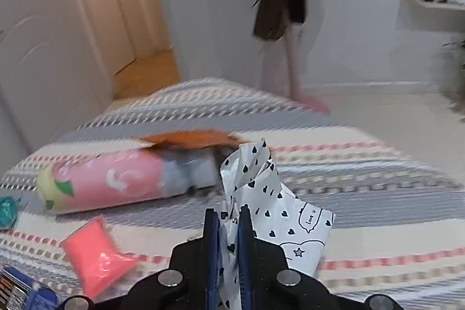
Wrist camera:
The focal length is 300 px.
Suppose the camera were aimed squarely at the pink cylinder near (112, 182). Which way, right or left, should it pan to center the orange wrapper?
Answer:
right
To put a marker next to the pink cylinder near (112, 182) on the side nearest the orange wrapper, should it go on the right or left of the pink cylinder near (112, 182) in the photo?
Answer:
right
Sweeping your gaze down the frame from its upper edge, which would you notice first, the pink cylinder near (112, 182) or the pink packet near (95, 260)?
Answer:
the pink cylinder
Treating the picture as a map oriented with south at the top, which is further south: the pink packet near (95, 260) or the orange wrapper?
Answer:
the orange wrapper
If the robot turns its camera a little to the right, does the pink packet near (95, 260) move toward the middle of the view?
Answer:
no
